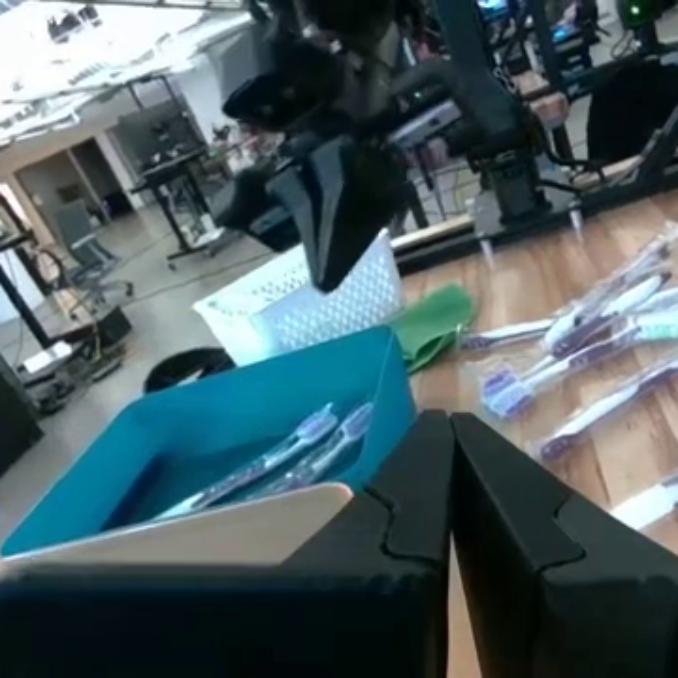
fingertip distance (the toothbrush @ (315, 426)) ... 380 mm.
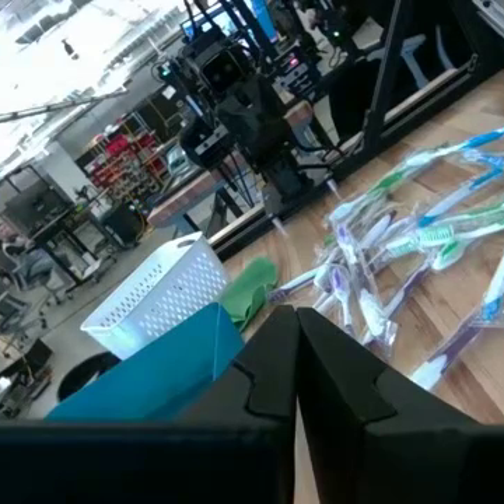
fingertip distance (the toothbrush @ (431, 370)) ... 231 mm.
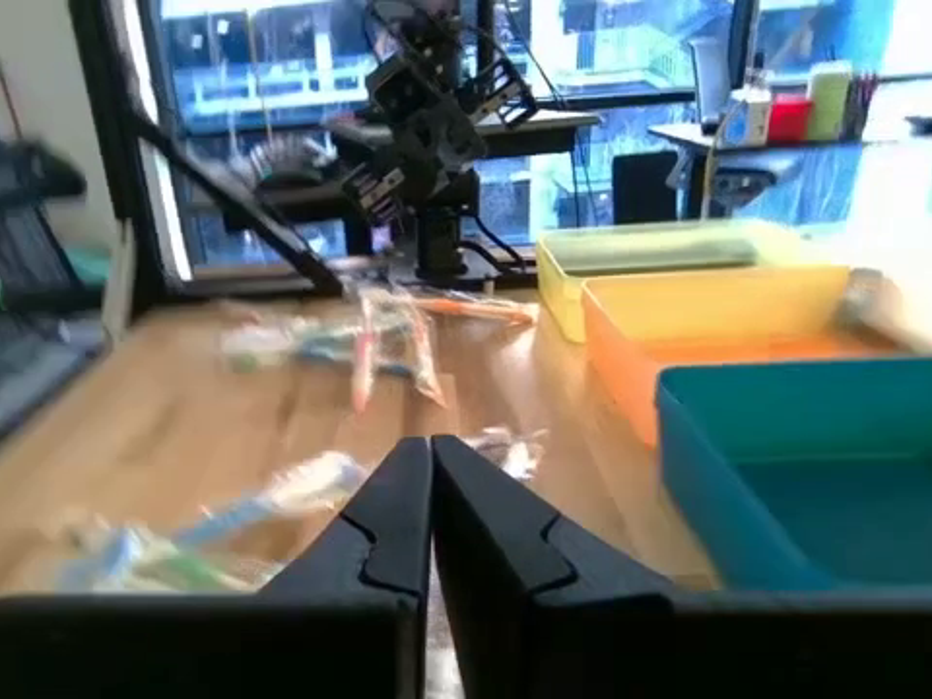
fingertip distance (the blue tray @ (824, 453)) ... 396 mm.
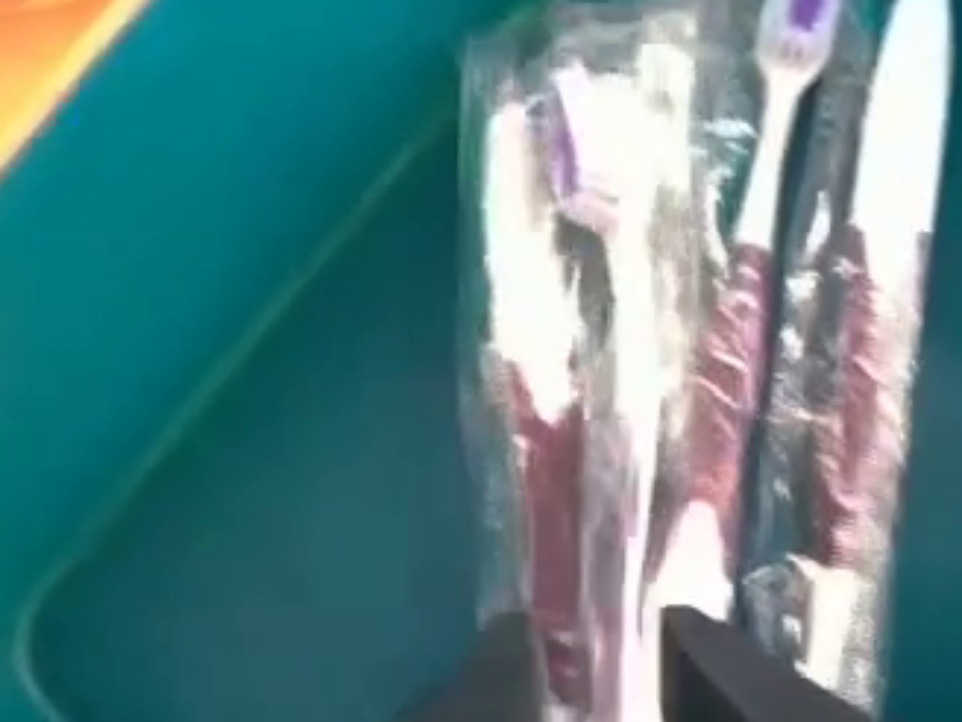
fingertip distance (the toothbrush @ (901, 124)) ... 101 mm.
